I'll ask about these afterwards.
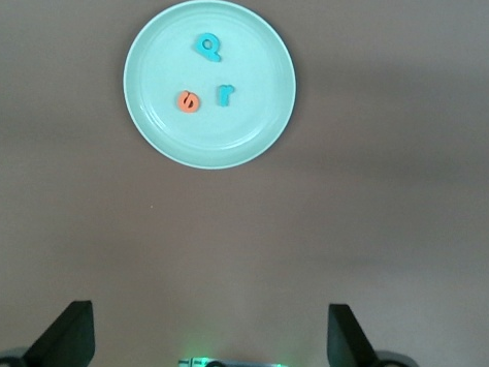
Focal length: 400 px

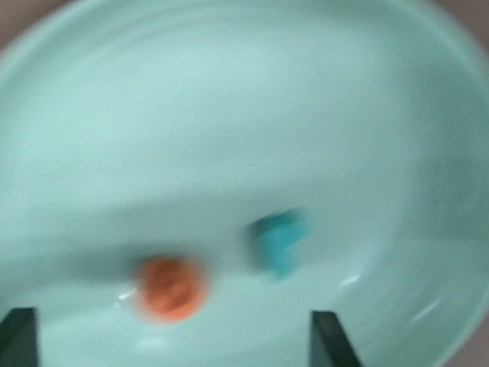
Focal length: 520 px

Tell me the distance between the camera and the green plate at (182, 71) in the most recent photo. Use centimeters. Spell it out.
sixteen centimetres

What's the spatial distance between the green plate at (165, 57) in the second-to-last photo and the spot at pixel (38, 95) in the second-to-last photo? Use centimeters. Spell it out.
seventeen centimetres

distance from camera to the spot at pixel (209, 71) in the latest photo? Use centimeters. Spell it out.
seventeen centimetres

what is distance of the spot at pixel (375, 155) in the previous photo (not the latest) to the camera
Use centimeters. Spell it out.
fifty-two centimetres

